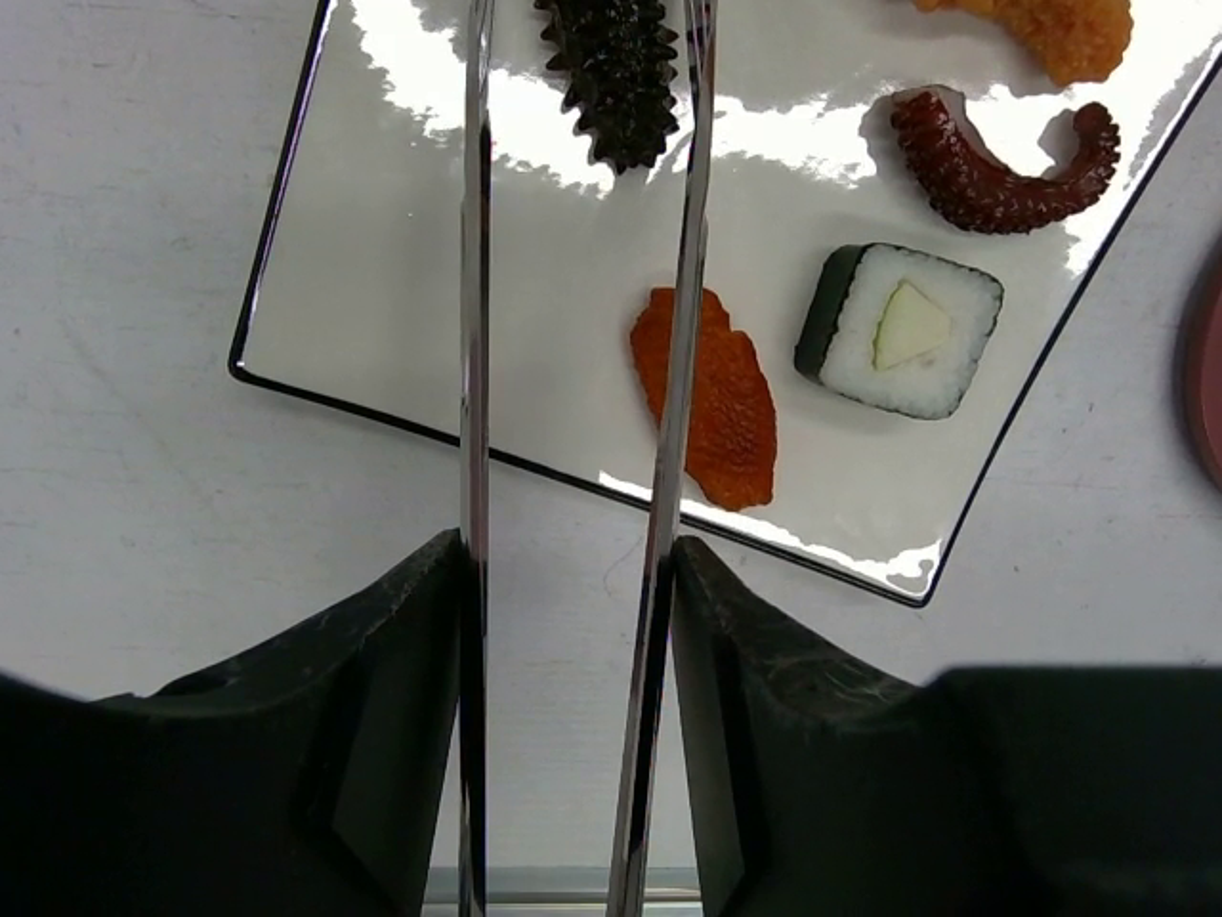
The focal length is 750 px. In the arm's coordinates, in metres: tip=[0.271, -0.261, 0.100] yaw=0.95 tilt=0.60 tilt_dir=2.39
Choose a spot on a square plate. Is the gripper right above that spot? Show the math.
Square plate: pixel (350, 314)
Going straight down, the gripper lands at: (557, 449)
Gap right in the picture ~ -0.054 m
Gap up in the picture ~ 0.040 m
Picture right, in the arm's axes = (cos(yaw), sin(yaw)) = (cos(0.95), sin(0.95)) = (0.582, 0.813)
Picture up, in the arm's axes = (-sin(yaw), cos(yaw)) = (-0.813, 0.582)
Move = gap right * picture right + gap up * picture up = -0.054 * (0.582, 0.813) + 0.040 * (-0.813, 0.582) = (-0.064, -0.021) m
Goal = tip + move = (0.271, -0.261) + (-0.064, -0.021) = (0.207, -0.282) m
Length of the move = sqrt((-0.064)**2 + (-0.021)**2) = 0.067 m
Lined up (within 0.02 m)? 0.067 >= 0.02, so no
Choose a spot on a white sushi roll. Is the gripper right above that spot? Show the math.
White sushi roll: pixel (902, 319)
Going straight down, the gripper lands at: (557, 449)
Gap right in the picture ~ 0.089 m
Gap up in the picture ~ 0.039 m
Picture right, in the arm's axes = (cos(yaw), sin(yaw)) = (cos(0.95), sin(0.95)) = (0.582, 0.813)
Picture up, in the arm's axes = (-sin(yaw), cos(yaw)) = (-0.813, 0.582)
Move = gap right * picture right + gap up * picture up = 0.089 * (0.582, 0.813) + 0.039 * (-0.813, 0.582) = (0.020, 0.095) m
Goal = tip + move = (0.271, -0.261) + (0.020, 0.095) = (0.291, -0.166) m
Length of the move = sqrt(0.020**2 + 0.095**2) = 0.097 m
Lined up (within 0.02 m)? 0.097 >= 0.02, so no
